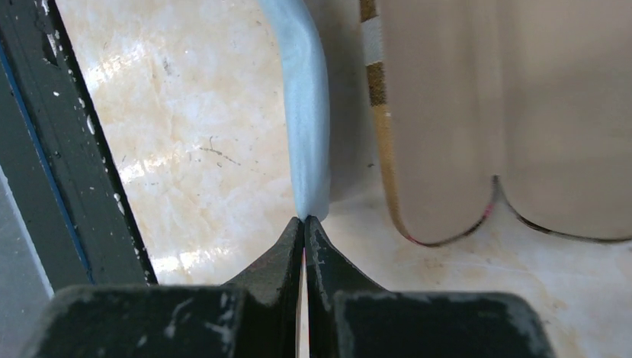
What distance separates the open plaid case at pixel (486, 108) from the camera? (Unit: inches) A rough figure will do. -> 6 in
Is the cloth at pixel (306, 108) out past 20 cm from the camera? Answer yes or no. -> no
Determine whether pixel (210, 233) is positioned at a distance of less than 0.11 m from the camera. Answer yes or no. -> no
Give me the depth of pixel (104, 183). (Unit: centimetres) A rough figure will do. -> 26 cm
